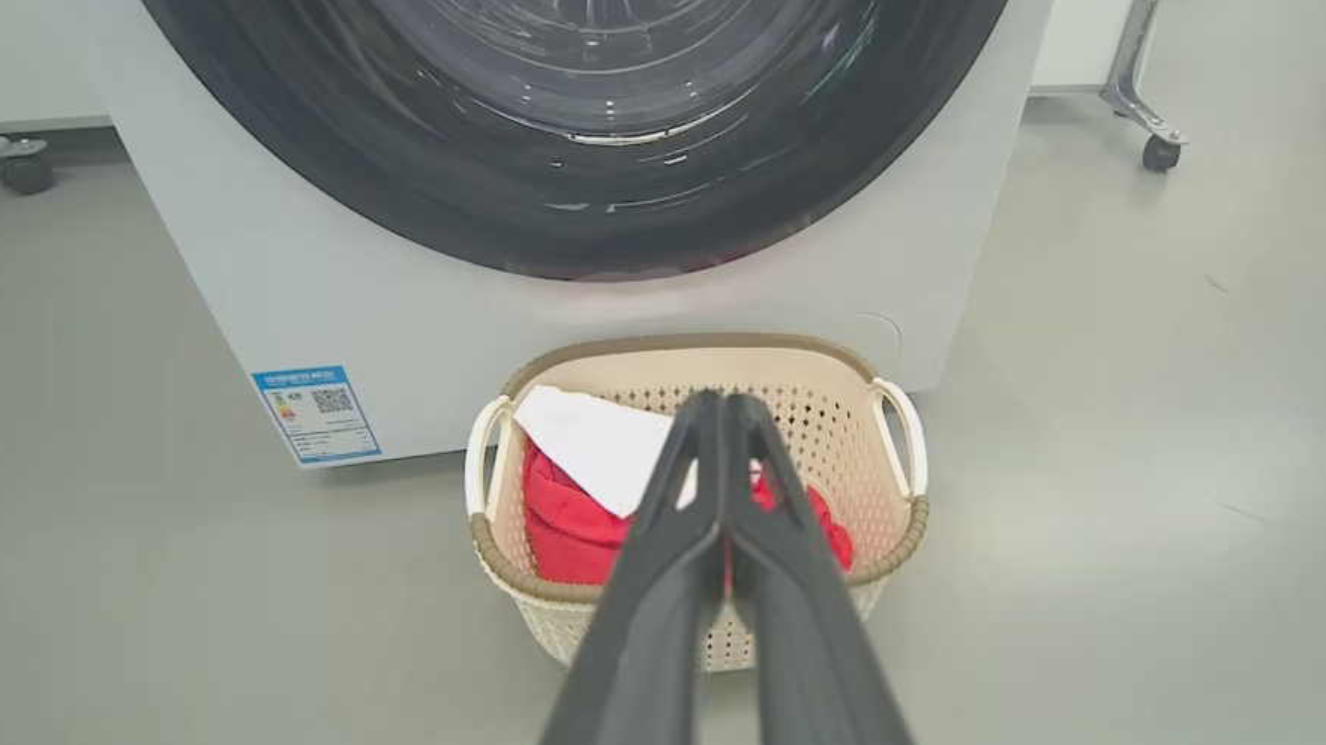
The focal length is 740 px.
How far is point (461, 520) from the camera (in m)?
0.590
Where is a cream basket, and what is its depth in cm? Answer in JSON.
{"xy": [815, 382], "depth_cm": 56.1}
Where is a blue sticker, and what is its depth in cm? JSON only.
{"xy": [309, 397], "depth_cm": 55.2}
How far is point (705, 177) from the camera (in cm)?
44.5
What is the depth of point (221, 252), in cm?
46.6
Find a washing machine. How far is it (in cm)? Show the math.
Location: (555, 30)
Endpoints: (111, 113), (1019, 113)
Size in the image = 1019 − 111 = 908 px
True size ≈ 55.4 cm
Depth = focal length × true size / size in the image = 740 × 55.4 / 908 = 45.1 cm
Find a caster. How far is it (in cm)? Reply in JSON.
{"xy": [1163, 153], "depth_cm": 109.0}
